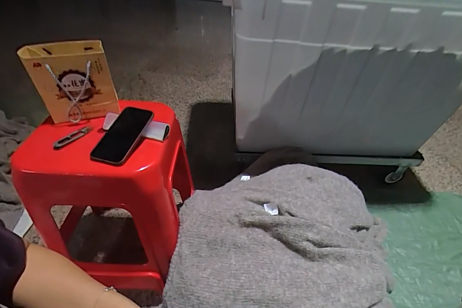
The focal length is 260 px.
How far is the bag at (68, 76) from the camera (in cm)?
61.0
